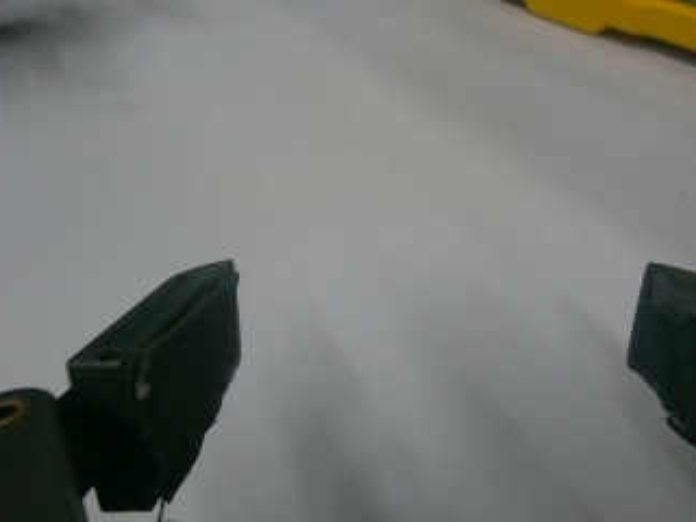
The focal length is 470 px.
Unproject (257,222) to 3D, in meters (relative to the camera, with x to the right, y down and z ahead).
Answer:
(-0.035, -0.015, 0.192)

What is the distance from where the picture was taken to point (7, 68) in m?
0.327

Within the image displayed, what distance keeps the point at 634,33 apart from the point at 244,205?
230 millimetres

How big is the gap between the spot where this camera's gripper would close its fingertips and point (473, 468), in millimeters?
49

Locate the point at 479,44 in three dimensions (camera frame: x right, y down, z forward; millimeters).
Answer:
(79, -129, 275)

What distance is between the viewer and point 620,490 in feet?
0.357

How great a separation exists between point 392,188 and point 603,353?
0.102 m

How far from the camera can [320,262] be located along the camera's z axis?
0.568ft

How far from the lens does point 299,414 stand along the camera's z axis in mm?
135

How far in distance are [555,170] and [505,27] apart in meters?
0.146

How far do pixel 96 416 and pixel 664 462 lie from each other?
12.5 centimetres

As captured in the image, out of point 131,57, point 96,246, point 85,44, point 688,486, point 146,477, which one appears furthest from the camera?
point 85,44

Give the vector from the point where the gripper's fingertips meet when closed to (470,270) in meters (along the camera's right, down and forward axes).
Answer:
(0.025, -0.003, 0.050)

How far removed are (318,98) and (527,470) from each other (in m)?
0.205

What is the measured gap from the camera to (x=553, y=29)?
10.97 inches

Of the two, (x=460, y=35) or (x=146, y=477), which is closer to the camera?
(x=146, y=477)

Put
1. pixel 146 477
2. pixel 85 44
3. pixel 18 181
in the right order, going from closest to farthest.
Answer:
pixel 146 477 < pixel 18 181 < pixel 85 44

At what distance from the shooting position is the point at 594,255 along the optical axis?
158 millimetres

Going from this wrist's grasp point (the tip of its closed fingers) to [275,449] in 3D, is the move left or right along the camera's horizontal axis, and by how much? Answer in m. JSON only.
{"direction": "left", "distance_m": 0.038}

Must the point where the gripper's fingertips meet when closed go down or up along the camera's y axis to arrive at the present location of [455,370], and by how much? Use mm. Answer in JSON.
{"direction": "down", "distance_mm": 26}

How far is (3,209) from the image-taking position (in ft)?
0.723

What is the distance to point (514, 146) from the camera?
204 mm

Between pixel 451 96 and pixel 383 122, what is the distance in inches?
1.57

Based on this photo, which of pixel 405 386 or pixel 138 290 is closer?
pixel 405 386

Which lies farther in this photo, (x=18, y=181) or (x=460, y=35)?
(x=460, y=35)

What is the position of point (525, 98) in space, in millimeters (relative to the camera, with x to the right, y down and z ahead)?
(89, -81, 229)

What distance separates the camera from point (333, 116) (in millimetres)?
240
